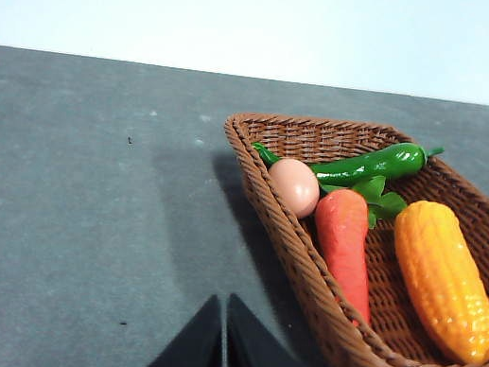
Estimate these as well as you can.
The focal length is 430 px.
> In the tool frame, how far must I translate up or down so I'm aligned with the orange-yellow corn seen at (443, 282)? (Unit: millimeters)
69 down
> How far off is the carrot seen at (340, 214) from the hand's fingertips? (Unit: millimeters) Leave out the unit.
214
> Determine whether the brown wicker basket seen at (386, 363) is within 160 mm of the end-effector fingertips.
yes
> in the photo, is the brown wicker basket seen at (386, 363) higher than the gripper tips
no
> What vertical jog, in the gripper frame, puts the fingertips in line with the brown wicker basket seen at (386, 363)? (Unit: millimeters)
61 down
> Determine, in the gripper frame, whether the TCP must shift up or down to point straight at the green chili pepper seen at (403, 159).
down
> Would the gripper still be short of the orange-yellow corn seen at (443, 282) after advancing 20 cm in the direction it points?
no
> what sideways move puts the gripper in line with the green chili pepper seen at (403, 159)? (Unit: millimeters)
163 right
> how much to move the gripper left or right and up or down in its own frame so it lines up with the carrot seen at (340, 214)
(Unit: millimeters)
85 right, 48 down
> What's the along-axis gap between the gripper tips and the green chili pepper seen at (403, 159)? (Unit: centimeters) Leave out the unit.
28.0
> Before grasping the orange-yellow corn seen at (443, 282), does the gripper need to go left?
no
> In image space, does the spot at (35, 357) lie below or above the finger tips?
below
